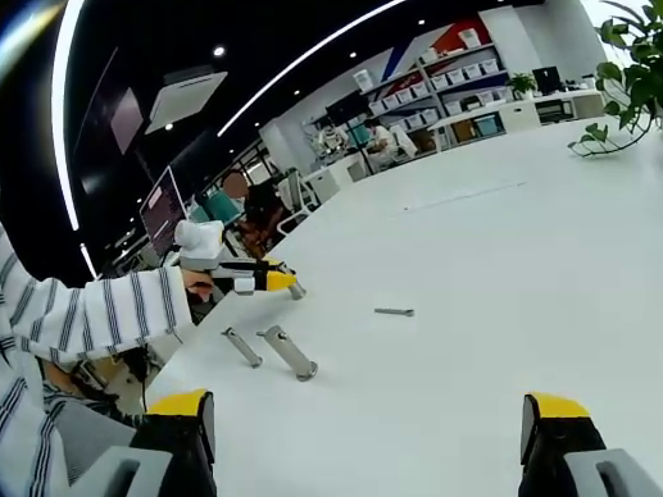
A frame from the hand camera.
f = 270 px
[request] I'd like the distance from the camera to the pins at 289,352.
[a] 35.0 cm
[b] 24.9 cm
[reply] [b]
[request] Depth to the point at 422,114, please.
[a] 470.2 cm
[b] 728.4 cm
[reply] [a]
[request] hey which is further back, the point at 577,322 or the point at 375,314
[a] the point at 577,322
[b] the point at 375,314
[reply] [b]
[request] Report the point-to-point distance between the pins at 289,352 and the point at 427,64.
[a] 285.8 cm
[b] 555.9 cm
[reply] [b]
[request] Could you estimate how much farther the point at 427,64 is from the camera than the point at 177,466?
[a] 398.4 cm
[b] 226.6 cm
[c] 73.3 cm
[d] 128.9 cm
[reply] [a]
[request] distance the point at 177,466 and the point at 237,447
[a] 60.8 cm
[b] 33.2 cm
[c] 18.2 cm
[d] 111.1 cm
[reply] [c]
